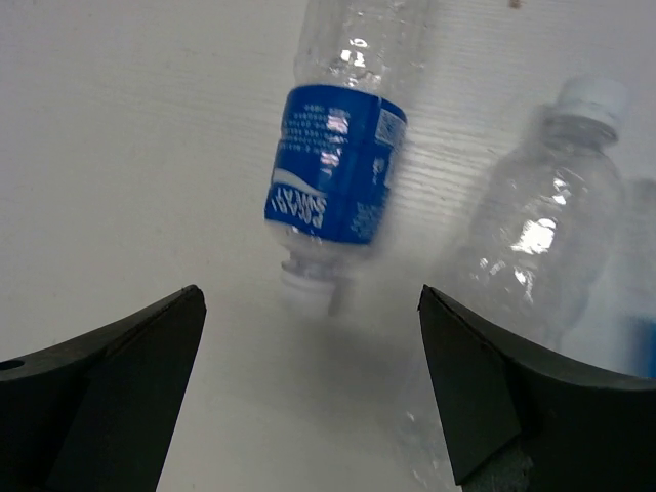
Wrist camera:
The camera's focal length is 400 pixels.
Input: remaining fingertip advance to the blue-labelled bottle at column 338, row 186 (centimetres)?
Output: 6.0 cm
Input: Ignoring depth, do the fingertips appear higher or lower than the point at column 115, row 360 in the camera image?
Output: higher
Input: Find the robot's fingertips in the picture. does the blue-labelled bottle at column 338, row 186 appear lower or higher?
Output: higher
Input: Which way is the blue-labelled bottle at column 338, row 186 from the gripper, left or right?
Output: right
